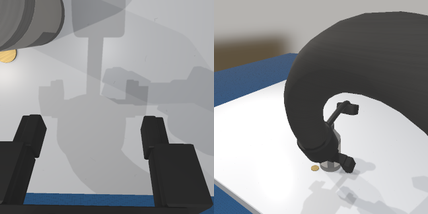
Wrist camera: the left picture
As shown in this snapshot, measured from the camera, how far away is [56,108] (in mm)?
208

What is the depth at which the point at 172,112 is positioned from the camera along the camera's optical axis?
21.4 centimetres

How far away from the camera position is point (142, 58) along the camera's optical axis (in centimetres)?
19.0

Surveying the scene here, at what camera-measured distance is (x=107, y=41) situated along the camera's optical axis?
0.183 meters

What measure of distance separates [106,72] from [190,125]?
12.1 centimetres

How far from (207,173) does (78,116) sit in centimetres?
19.0

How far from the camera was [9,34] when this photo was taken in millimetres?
87

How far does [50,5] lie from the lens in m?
0.124

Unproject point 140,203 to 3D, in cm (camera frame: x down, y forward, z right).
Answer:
(64.2, 123.2, 22.4)

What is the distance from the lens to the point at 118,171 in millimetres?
243

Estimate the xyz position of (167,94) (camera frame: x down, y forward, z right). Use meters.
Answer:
(-0.014, 0.206, 0.069)

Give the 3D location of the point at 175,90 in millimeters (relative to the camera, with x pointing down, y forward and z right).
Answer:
(-19, 204, 77)

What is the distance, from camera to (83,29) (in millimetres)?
178

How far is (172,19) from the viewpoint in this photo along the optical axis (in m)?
0.177
